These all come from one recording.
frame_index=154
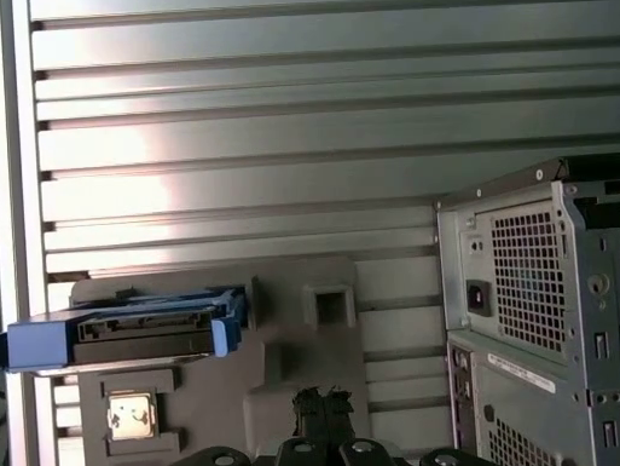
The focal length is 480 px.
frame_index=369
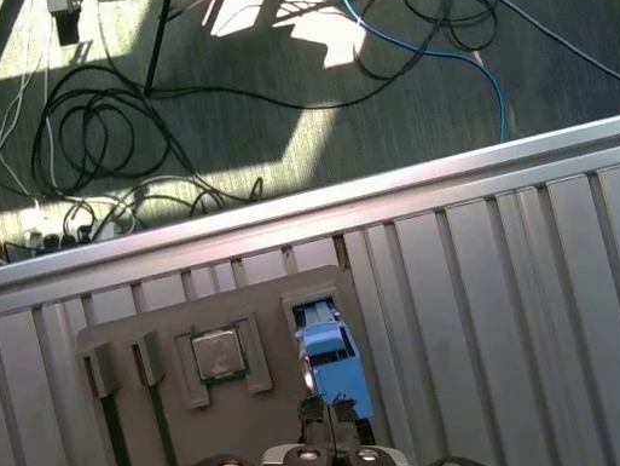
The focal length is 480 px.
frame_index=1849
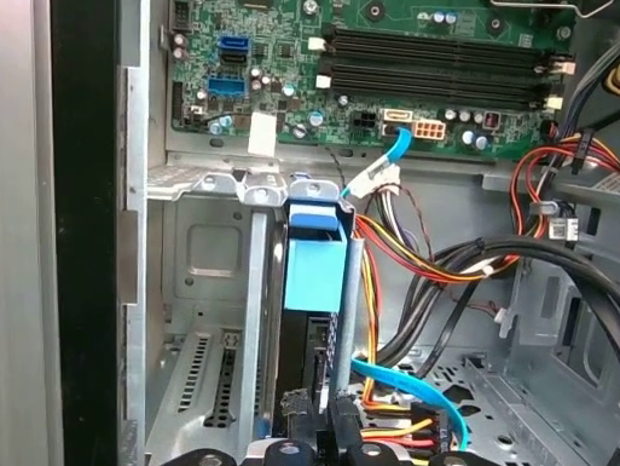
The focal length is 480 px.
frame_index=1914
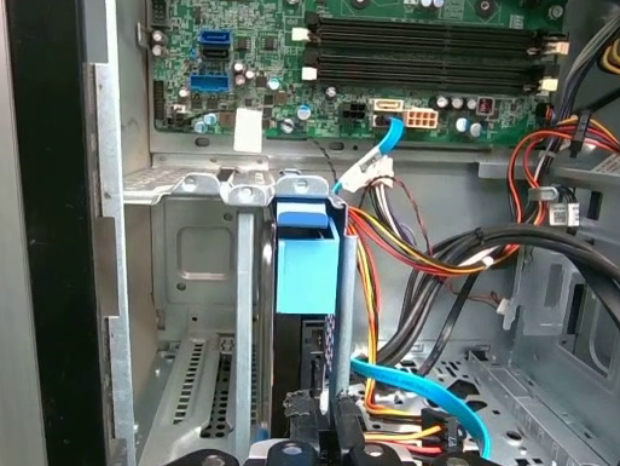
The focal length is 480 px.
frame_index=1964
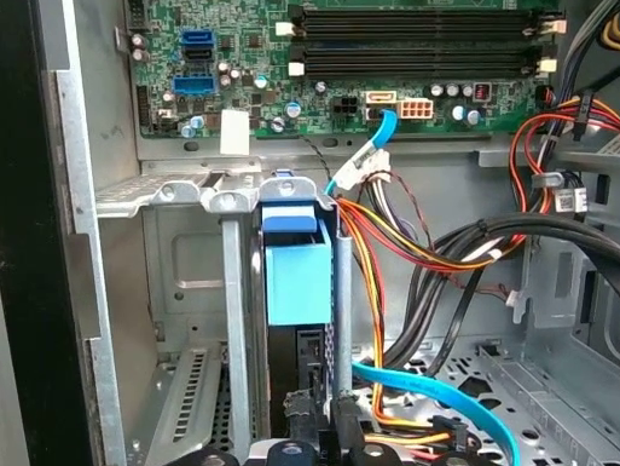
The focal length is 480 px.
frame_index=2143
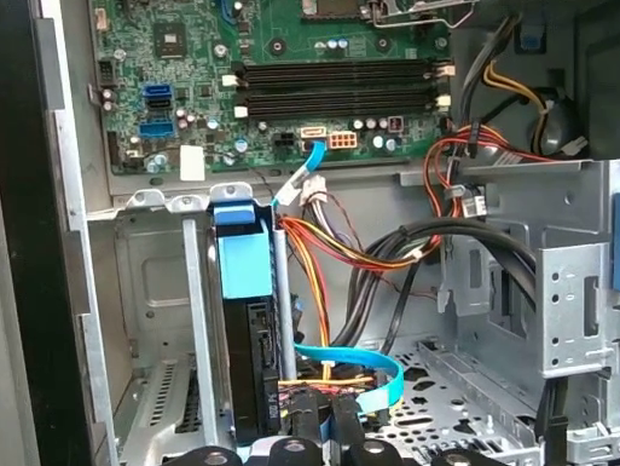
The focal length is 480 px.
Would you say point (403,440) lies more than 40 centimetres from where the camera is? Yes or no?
No.
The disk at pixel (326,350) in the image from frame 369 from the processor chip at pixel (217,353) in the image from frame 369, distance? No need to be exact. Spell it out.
Sixteen centimetres.
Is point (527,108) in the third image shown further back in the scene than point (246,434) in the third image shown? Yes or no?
Yes.
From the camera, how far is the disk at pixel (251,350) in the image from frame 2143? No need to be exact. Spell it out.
Twenty-one centimetres.
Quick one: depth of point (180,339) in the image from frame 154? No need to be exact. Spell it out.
Twenty-one centimetres.
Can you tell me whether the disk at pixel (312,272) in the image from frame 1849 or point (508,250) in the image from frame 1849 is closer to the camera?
The disk at pixel (312,272) in the image from frame 1849.
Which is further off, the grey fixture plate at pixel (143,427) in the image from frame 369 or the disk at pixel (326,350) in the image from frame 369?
The grey fixture plate.
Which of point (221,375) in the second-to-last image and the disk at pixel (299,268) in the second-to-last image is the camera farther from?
Point (221,375) in the second-to-last image.
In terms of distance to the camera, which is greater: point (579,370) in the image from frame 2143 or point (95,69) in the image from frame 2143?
Point (95,69) in the image from frame 2143.
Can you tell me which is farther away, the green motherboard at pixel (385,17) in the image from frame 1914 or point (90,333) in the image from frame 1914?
The green motherboard at pixel (385,17) in the image from frame 1914.
